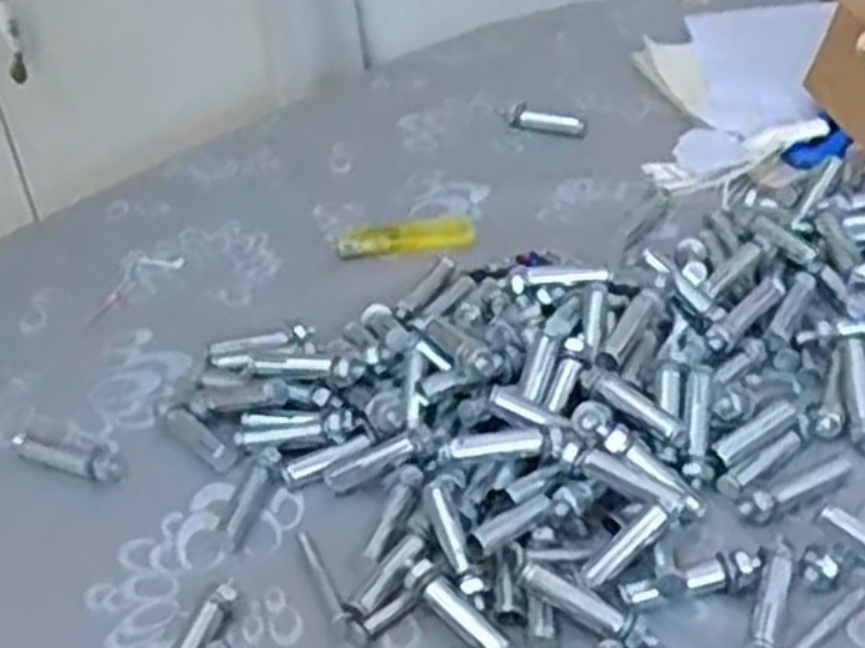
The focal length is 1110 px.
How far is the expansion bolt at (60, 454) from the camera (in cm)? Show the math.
Edge pixels: (11, 439), (123, 469)
True size ~ 5.3 cm
Size in the image = sqrt((123 - 11)**2 + (469 - 439)**2) = 116 px
Distance from the camera = focal length * true size / size in the image = 1110 * 5.3 / 116 = 50.7 cm
